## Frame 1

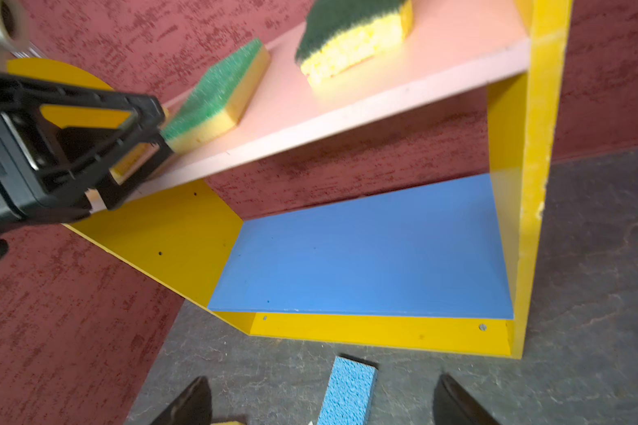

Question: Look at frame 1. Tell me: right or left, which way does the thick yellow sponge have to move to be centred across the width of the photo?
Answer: Right.

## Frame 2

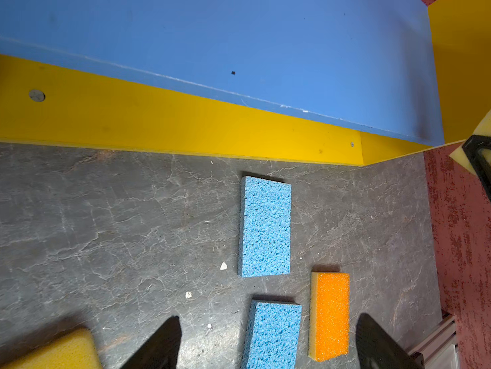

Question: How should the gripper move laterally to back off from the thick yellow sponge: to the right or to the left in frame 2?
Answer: Left.

